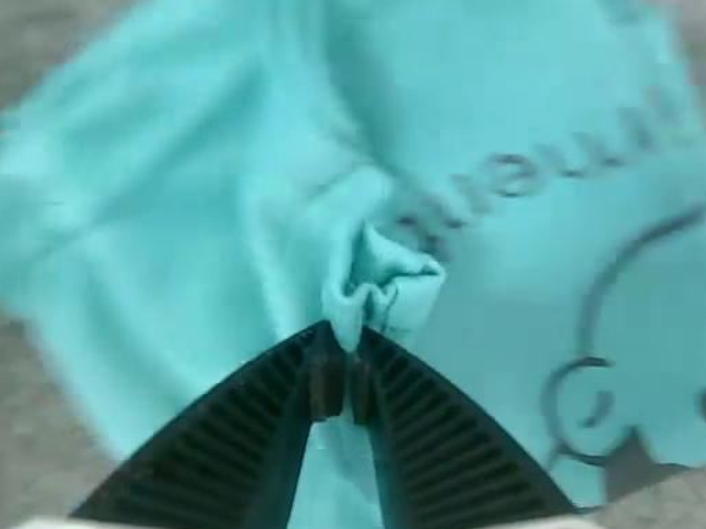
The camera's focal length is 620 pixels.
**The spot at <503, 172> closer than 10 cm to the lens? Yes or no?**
no

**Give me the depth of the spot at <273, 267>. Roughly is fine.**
14 cm

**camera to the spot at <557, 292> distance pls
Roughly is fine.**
15 cm

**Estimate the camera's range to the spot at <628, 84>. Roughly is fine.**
13 cm

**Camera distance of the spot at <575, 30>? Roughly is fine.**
13 cm

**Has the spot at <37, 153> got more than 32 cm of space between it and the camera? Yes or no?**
no

